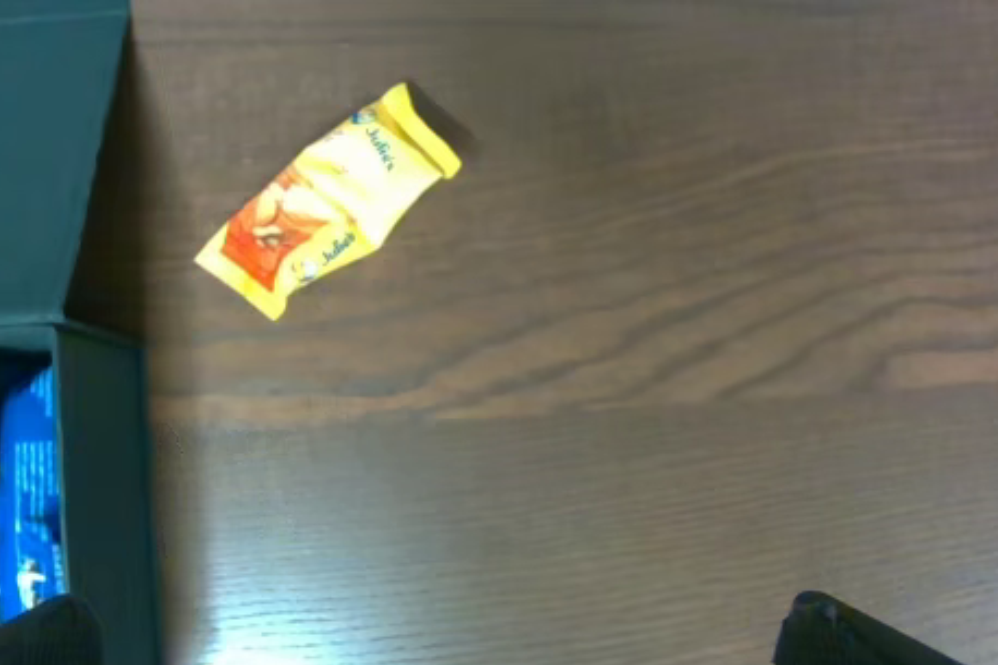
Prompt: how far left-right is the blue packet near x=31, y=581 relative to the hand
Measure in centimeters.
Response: left 16.7 centimeters

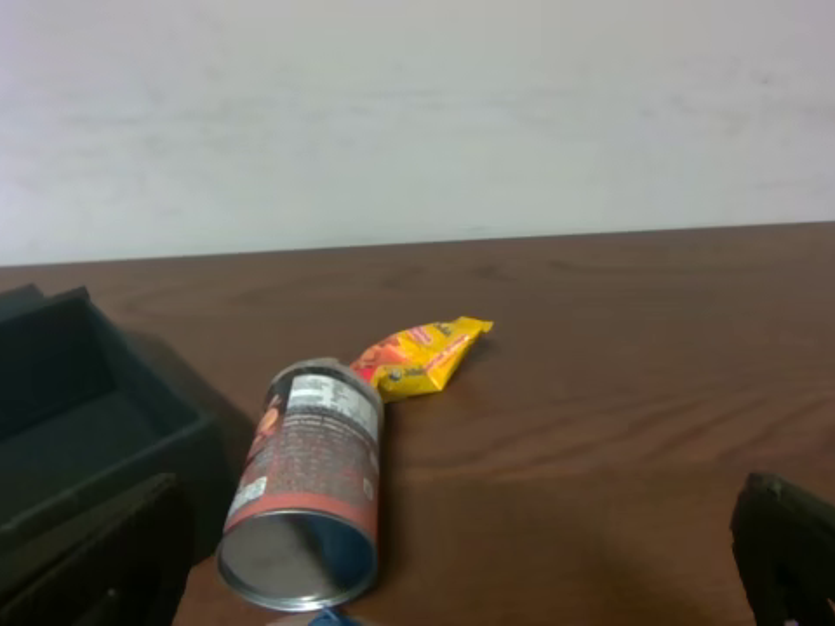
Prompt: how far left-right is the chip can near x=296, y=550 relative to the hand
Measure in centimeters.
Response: left 6.6 centimeters

